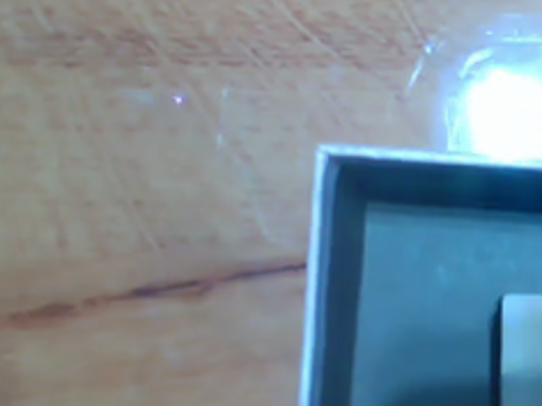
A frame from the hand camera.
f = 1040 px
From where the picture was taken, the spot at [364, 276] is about 11.5 in away.
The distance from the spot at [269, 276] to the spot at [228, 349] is 1.0 in.
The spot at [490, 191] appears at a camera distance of 10.2 in.
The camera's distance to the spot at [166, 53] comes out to 12.5 in.
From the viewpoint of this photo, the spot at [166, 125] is 12.5 in away.
